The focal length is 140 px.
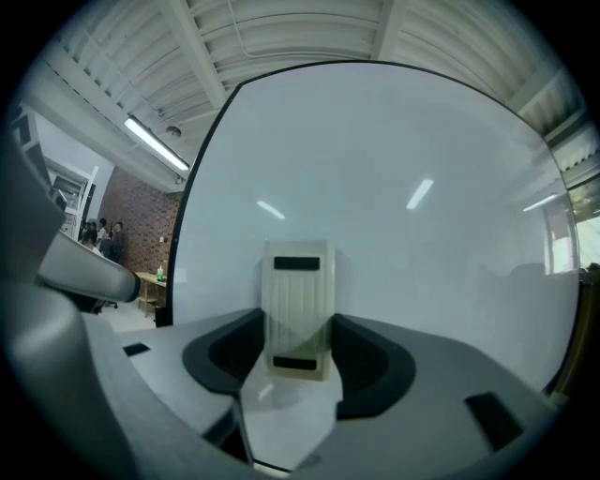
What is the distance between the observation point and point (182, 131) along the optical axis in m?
1.484

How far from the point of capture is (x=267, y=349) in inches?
3.53

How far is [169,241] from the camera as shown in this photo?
229.2cm

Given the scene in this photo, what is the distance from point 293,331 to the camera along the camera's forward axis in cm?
9.1

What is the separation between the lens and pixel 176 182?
252.0 cm

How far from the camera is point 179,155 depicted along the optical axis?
197.9 cm

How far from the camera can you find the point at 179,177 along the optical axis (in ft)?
8.316

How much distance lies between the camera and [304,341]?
0.089m

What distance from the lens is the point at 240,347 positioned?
0.210 ft
